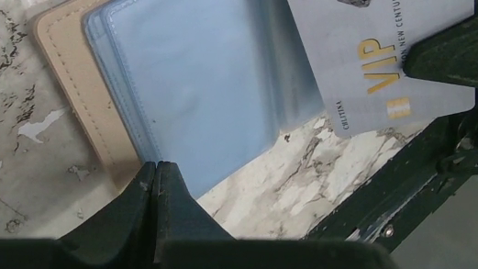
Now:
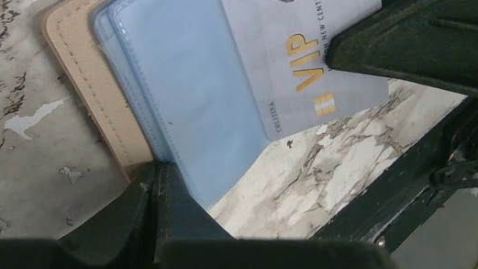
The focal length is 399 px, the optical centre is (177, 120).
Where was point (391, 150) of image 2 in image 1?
[394, 140]
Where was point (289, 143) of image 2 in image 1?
[286, 138]
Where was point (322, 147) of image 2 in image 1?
[321, 140]
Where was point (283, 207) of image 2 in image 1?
[285, 198]
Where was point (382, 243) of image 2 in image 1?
[390, 232]
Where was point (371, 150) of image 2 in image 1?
[372, 141]
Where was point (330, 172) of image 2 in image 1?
[331, 163]
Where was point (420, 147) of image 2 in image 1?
[426, 136]
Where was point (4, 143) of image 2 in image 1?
[18, 147]
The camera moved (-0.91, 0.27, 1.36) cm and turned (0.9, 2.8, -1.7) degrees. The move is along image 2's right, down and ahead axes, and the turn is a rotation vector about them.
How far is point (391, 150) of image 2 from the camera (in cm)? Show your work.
Match in image 1: (394, 140)
Lens distortion: small
Corrected for the turn = (394, 140) rotated by (-0.9, -2.8, 1.7) degrees = (369, 152)
Disparity in x = 369 - 391 = -22 px
Pixels from centre = 369 - 177 = 192 px
Depth = (focal length * move right - pixels from centre * move ahead) / disparity = (399 * (-0.91) - 192 * 1.36) / (-22) = (-363.09 - 261.12) / (-22) = -624.21 / (-22) = 28.4 cm
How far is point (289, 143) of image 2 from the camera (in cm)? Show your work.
Match in image 1: (286, 138)
Lens distortion: small
Corrected for the turn = (286, 138) rotated by (-0.9, -2.8, 1.7) degrees = (265, 147)
Disparity in x = 265 - 289 = -24 px
Pixels from centre = 265 - 177 = 88 px
Depth = (focal length * move right - pixels from centre * move ahead) / disparity = (399 * (-0.91) - 88 * 1.36) / (-24) = (-363.09 - 119.68) / (-24) = -482.77 / (-24) = 20.1 cm
